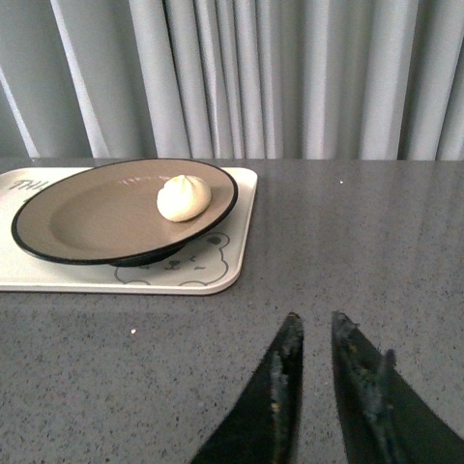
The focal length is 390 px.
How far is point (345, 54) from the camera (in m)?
0.580
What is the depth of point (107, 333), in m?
0.324
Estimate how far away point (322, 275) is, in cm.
38.4
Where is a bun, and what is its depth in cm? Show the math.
Location: (185, 198)
Opposite edges: (158, 210), (208, 185)
Size in pixels = sqrt((208 - 158)^2 + (210 - 185)^2) = 56 px
Real size: about 6.1 cm
Distance from the camera = focal length * real size / size in pixels = 390 * 6.1 / 56 = 42.5 cm
